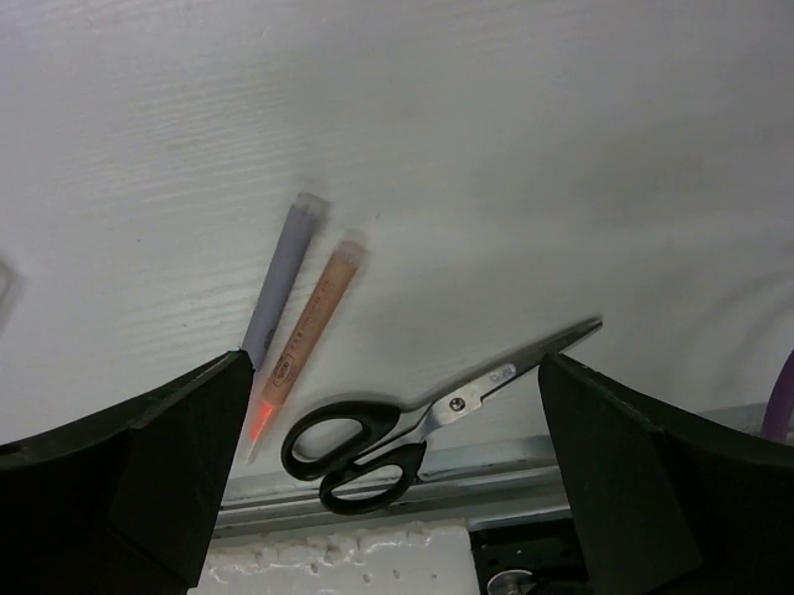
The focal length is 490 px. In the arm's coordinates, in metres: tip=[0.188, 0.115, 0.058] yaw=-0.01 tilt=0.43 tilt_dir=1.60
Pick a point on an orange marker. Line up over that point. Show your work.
Orange marker: at (345, 259)
Spot straight below the gripper: (397, 289)
Offset right in the picture ~ -0.021 m
Offset up in the picture ~ 0.014 m
Picture right, in the arm's axes = (cos(yaw), sin(yaw)) = (cos(-0.01), sin(-0.01)) = (1.000, -0.010)
Picture up, in the arm's axes = (-sin(yaw), cos(yaw)) = (0.010, 1.000)
Move = offset right * picture right + offset up * picture up = -0.021 * (1.000, -0.010) + 0.014 * (0.010, 1.000) = (-0.021, 0.014) m
Target = tip + move = (0.188, 0.115) + (-0.021, 0.014) = (0.167, 0.129) m
Length of the move = sqrt((-0.021)**2 + 0.014**2) = 0.025 m
Lined up before the move (within 0.02 m)? 0.025 >= 0.02, so no
